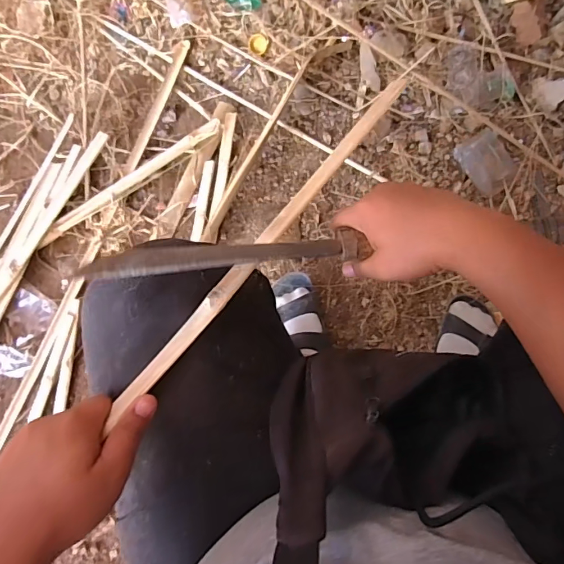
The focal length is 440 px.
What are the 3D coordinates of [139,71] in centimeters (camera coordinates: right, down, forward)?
(-29.6, -45.1, 94.5)

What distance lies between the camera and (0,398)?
34.85 inches

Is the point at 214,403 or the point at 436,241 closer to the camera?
the point at 436,241

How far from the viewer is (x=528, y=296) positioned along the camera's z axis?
0.963 ft

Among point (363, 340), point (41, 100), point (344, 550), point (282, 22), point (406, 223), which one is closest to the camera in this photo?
point (344, 550)

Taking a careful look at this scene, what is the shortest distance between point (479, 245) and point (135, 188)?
0.76m

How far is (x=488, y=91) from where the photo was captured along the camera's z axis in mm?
795

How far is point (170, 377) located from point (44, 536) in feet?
0.41

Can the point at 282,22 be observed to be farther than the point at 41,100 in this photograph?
No

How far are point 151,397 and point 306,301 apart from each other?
16.41 inches

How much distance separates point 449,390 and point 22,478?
1.082 ft

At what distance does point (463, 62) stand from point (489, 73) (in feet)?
0.20

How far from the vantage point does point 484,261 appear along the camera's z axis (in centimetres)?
30.5

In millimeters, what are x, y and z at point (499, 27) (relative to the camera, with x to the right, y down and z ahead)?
(455, -534, 819)

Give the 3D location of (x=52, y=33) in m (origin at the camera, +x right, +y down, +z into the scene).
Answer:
(-0.480, -0.532, 0.964)

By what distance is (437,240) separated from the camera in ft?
1.05

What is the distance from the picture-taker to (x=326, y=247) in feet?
1.26

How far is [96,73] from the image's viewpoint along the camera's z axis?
0.96 metres

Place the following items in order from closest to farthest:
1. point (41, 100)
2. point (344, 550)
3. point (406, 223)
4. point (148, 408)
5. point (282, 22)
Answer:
point (344, 550), point (406, 223), point (148, 408), point (282, 22), point (41, 100)

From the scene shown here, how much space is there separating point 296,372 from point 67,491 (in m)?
0.19

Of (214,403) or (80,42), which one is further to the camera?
(80,42)

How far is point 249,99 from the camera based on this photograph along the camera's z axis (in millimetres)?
910

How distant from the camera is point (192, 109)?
3.059 ft
